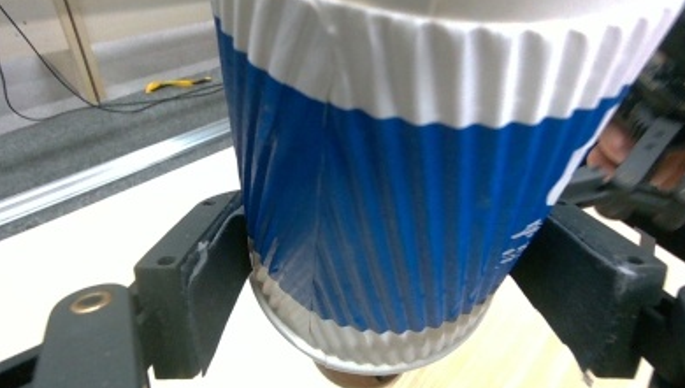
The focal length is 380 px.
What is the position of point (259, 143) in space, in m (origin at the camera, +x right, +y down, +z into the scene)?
(-0.014, -0.008, 0.062)

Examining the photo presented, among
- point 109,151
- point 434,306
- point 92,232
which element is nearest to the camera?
point 434,306

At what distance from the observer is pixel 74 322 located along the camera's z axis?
61 millimetres

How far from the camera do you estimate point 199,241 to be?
0.257ft

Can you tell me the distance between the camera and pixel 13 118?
1.333 m

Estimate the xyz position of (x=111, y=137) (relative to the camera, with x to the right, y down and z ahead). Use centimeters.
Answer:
(-83.6, -20.4, 137.0)

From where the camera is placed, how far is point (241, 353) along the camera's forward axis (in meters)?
0.363

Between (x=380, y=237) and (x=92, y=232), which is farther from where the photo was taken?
(x=92, y=232)

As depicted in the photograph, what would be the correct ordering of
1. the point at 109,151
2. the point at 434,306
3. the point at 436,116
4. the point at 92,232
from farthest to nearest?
the point at 109,151 > the point at 92,232 > the point at 434,306 > the point at 436,116

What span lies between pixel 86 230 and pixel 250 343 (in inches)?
8.77

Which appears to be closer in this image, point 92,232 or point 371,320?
point 371,320

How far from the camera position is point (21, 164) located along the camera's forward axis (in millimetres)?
1218

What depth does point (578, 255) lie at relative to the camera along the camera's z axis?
0.212 ft

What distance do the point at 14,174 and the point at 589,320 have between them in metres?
1.554

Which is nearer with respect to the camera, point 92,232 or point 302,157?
point 302,157

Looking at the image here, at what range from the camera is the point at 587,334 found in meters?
0.063

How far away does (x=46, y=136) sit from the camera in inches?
51.73

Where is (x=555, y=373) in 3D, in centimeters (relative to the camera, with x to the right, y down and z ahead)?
(22.9, 19.2, 40.8)

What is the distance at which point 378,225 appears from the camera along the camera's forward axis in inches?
2.40

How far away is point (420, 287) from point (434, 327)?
0.017 m

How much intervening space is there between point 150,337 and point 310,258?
0.032 metres

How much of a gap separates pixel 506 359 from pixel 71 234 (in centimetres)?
48.9

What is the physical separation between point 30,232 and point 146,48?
1452 mm
